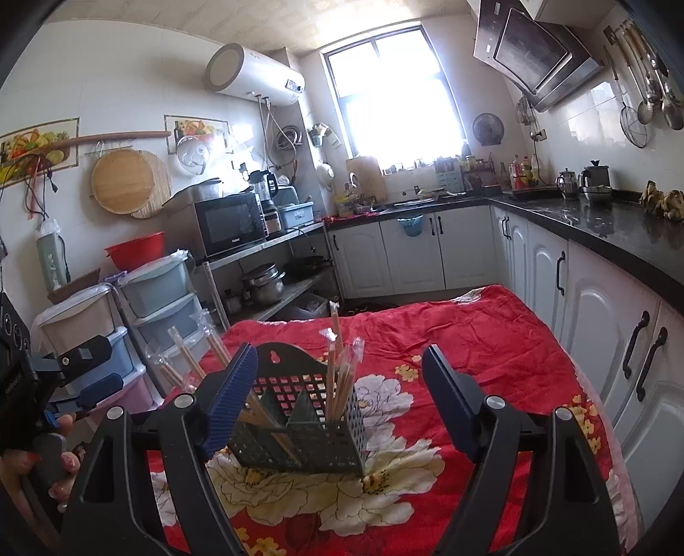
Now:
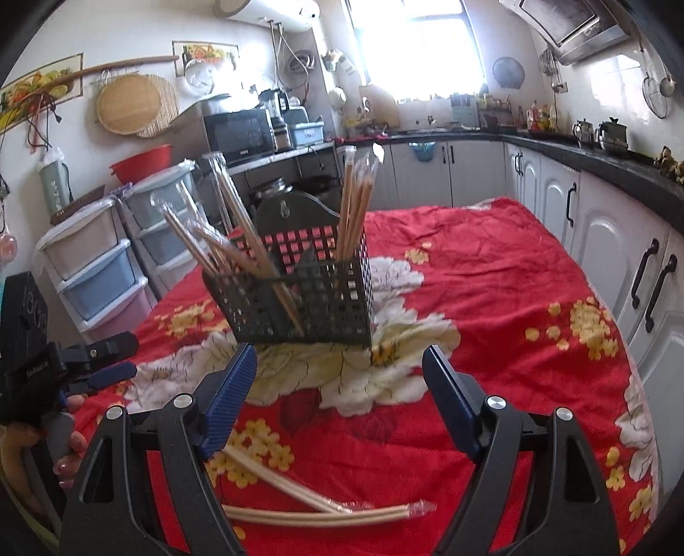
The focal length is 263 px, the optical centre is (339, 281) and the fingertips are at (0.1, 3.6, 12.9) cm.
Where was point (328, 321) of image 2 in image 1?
[323, 457]
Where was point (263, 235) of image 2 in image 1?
[257, 376]
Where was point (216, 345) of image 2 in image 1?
[221, 466]
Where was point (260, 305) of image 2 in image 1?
[260, 443]
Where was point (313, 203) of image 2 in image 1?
[301, 352]
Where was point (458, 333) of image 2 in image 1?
[443, 461]
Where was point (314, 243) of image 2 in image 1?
[305, 386]
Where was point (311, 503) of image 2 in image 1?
out of view
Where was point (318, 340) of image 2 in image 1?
[314, 471]
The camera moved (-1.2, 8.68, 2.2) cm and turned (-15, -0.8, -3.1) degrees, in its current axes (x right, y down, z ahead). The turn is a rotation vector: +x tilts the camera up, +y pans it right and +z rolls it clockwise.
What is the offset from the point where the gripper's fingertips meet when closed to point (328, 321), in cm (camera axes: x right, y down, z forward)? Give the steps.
Match in image 1: (323, 457)
Lens distortion: too large to triangulate
Depth by eye ≈ 26.7 cm
Right of the camera = (x − centre x) × depth / focal length = (328 − 339) × 26.7 / 263 = -1.1 cm
Down from the camera = (y − centre y) × depth / focal length = (321 − 281) × 26.7 / 263 = 4.1 cm
Offset = (right, down, depth) − fingertips = (-1.1, 4.1, 26.7) − (0.1, 3.6, 12.9) = (-1.2, 0.5, 13.8) cm
Is that point where the fingertips would close? no
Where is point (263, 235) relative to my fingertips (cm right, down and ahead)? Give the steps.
Match in image 1: (257, 376)
Lens distortion: too large to triangulate
Depth by eye ≈ 30.5 cm
Right of the camera ≈ -9.1 cm
Down from the camera ≈ -5.6 cm
Offset = (right, down, depth) − fingertips = (-9.1, -5.6, 30.5) − (0.1, 3.6, 12.9) = (-9.2, -9.2, 17.6) cm
Is that point where the fingertips would close? no
